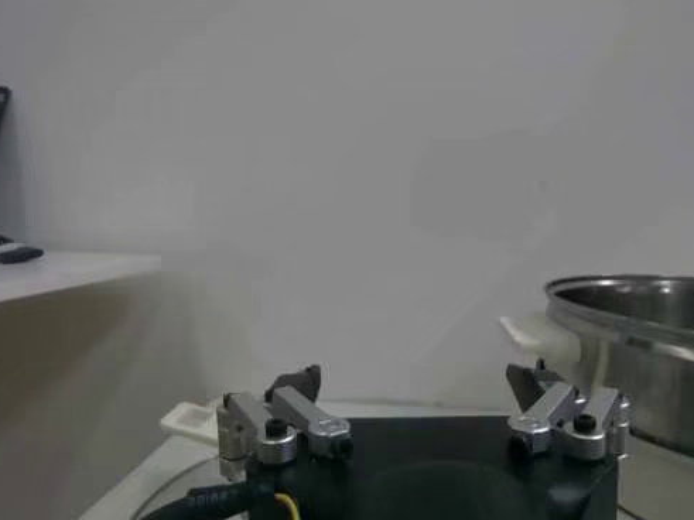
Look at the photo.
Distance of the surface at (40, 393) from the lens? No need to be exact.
76 cm.

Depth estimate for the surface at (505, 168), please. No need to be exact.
63 cm.

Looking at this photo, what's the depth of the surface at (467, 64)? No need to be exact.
62 cm.

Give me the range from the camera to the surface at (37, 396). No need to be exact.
77 cm.

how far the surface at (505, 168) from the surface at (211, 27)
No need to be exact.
45 cm.

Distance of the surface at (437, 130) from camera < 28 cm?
No.

